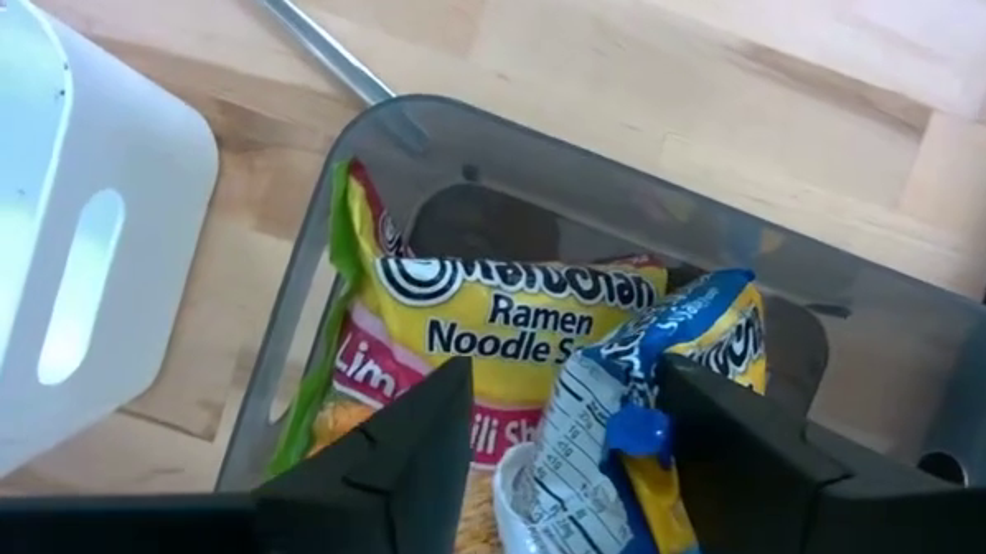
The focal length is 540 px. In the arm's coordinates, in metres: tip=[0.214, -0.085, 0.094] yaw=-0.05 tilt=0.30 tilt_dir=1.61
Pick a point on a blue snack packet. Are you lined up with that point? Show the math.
Blue snack packet: pixel (650, 431)
Where the gripper would land: (574, 374)
Gap right in the image ≈ 0.013 m
Gap up in the image ≈ -0.007 m
Image right, in the arm's axes = (cos(yaw), sin(yaw)) = (cos(-0.05), sin(-0.05)) = (0.999, -0.050)
Image up, in the arm's axes = (-sin(yaw), cos(yaw)) = (0.050, 0.999)
Move = gap right × image right + gap up × image up = 0.013 × (0.999, -0.050) + (-0.007) × (0.050, 0.999) = (0.013, -0.008) m
New position = tip + move = (0.214, -0.085) + (0.013, -0.008) = (0.227, -0.093) m
Length of the move = √(0.013² + (-0.008)²) = 0.015 m
Lined up (within 0.02 m)? 0.015 < 0.02, so yes
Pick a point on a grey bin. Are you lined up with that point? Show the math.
Grey bin: pixel (858, 330)
Where the gripper would land: (574, 374)
Gap right in the image ≈ 0.119 m
Gap up in the image ≈ -0.002 m
Image right, in the arm's axes = (cos(yaw), sin(yaw)) = (cos(-0.05), sin(-0.05)) = (0.999, -0.050)
Image up, in the arm's axes = (-sin(yaw), cos(yaw)) = (0.050, 0.999)
Move = gap right × image right + gap up × image up = 0.119 × (0.999, -0.050) + (-0.002) × (0.050, 0.999) = (0.119, -0.008) m
New position = tip + move = (0.214, -0.085) + (0.119, -0.008) = (0.333, -0.093) m
Length of the move = √(0.119² + (-0.008)²) = 0.119 m
Lined up (within 0.02 m)? 0.119 ≥ 0.02, so no
